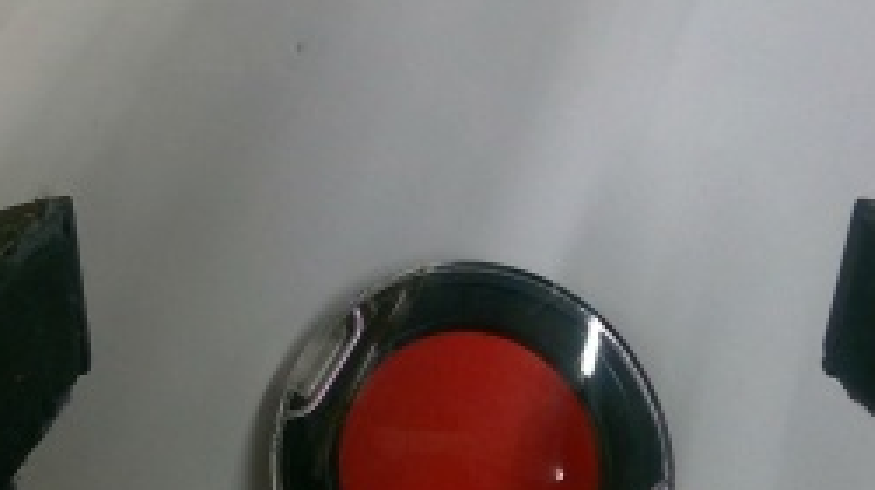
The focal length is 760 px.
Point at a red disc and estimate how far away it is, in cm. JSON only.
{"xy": [467, 463], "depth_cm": 12.0}
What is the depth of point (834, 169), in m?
0.15
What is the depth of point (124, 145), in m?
0.15
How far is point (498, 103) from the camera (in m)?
0.15
